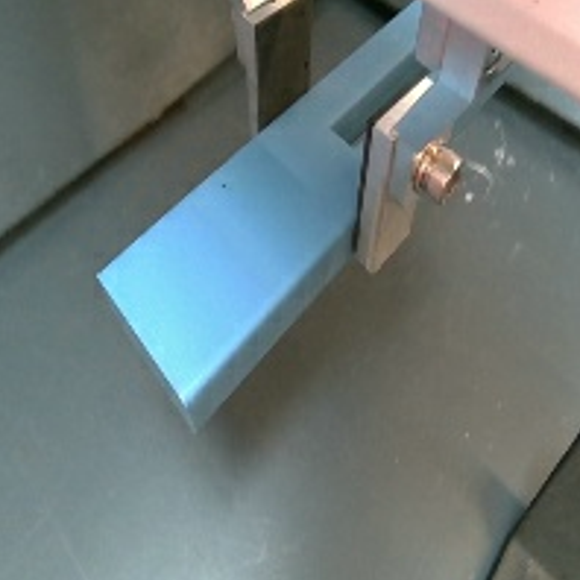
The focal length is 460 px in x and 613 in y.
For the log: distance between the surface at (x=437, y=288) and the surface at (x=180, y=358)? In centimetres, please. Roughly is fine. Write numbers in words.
twelve centimetres

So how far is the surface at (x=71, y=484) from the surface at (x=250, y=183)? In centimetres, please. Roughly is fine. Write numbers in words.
ten centimetres

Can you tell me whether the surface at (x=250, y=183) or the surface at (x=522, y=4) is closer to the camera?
the surface at (x=522, y=4)

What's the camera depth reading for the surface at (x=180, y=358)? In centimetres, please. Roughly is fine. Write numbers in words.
eleven centimetres

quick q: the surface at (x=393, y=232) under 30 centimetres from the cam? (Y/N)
Y

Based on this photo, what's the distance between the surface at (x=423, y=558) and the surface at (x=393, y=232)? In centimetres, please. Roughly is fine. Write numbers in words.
eight centimetres

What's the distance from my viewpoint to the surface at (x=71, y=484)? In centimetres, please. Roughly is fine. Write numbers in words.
sixteen centimetres

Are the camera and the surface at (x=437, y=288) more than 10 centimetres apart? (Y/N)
Y

